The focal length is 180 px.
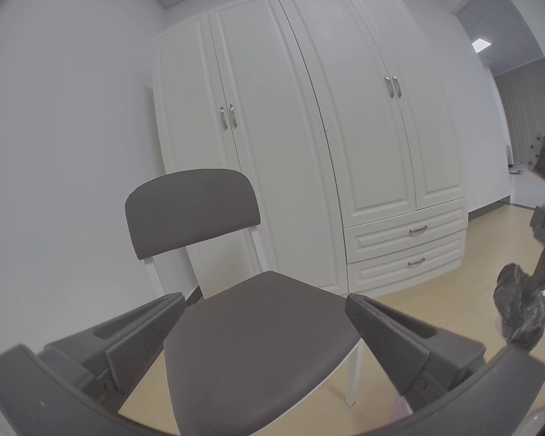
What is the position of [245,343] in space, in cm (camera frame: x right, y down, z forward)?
(-4.9, 23.9, 29.6)

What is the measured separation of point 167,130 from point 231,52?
0.509 meters

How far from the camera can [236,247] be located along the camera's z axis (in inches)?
33.57

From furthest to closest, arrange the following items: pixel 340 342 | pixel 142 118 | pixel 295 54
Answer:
pixel 142 118 > pixel 295 54 > pixel 340 342

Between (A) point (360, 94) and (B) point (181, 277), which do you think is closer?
(A) point (360, 94)

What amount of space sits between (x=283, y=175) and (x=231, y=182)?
0.299m

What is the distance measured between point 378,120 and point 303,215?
563mm

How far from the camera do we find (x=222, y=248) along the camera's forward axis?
0.860 m

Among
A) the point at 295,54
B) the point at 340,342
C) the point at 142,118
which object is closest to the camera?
the point at 340,342

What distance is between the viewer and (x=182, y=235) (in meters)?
0.439

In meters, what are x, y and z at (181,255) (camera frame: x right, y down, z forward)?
(-0.617, 0.265, 1.121)

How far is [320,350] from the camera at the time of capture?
25.2cm

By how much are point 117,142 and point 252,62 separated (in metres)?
0.811

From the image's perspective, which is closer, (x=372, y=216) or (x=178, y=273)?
(x=372, y=216)

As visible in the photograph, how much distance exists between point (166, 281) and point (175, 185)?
772 millimetres

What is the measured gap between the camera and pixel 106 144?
627 mm

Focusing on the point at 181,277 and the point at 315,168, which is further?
the point at 181,277

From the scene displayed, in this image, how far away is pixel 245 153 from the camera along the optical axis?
2.479ft

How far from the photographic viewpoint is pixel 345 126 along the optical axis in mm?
694

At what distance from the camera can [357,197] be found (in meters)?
0.759

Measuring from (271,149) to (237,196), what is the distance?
32.4 cm

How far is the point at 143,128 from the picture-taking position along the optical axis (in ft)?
2.947

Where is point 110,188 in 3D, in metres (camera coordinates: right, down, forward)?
(-0.775, -0.131, 0.647)
